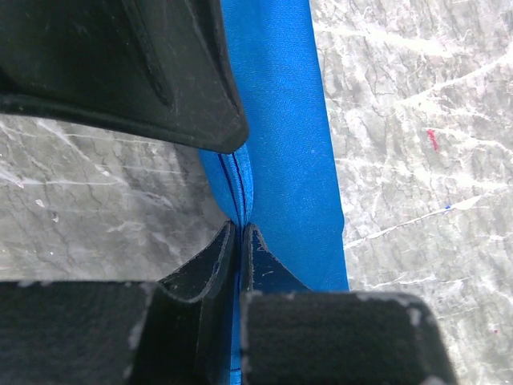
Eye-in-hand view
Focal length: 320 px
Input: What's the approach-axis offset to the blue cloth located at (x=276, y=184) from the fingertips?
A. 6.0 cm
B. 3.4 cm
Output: B. 3.4 cm
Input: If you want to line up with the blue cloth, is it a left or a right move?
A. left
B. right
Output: B. right
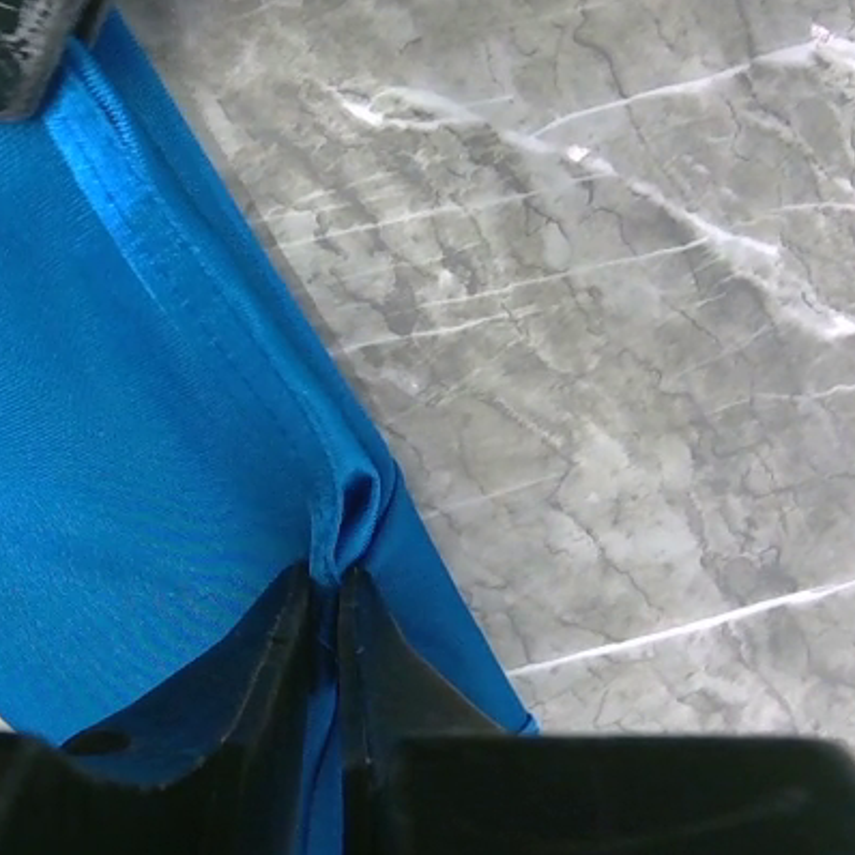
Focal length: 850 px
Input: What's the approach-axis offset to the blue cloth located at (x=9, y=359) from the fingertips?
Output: 1.7 cm
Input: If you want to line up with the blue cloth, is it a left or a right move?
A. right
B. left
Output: B. left
